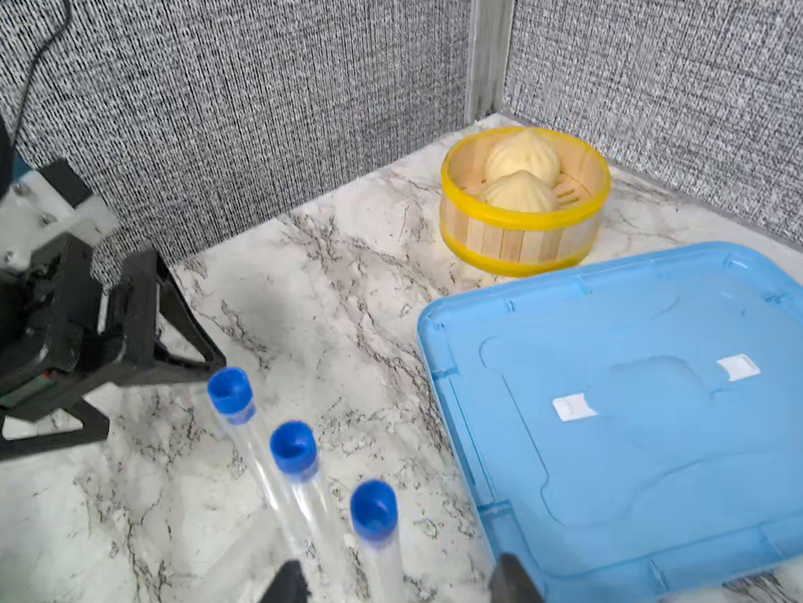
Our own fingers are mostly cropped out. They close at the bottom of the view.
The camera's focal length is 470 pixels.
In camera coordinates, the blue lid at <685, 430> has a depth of 333 millimetres.
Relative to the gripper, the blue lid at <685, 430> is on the right.
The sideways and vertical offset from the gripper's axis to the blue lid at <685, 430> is 214 millimetres right and 129 millimetres down.
